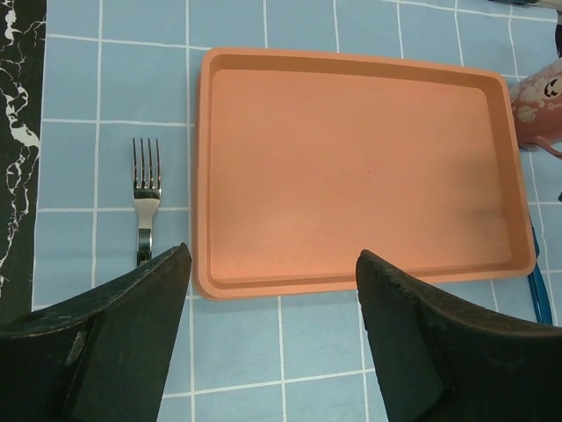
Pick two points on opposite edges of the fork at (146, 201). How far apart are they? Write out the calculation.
Real size ≈ 2.2 cm
Edge pixels: (133, 202), (159, 201)
Apparent size = √((159 - 133)² + (202 - 201)²) = 26 px
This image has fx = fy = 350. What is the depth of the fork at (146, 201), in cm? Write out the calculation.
Distance = focal length × real size / apparent size = 350 × 2.2 / 26 = 29.6 cm
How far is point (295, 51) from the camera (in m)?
0.332
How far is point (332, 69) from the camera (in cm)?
35.0
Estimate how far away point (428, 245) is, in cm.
35.3
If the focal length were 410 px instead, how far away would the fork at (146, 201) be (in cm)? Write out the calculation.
Distance = focal length × real size / apparent size = 410 × 2.2 / 26 = 34.7 cm
